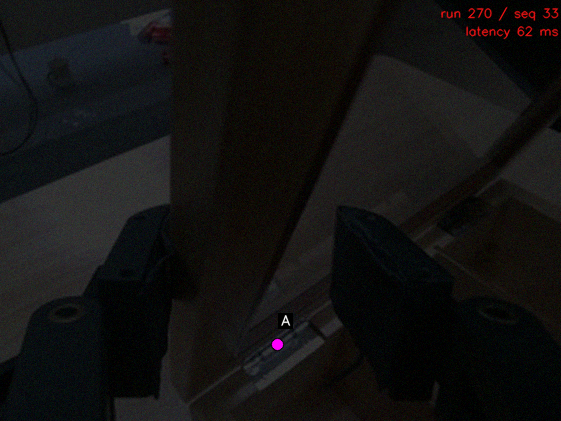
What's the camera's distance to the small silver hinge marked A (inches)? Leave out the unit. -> 7.5
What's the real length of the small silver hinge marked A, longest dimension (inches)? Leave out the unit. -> 1.4
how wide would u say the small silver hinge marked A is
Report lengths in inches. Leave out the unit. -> 0.5
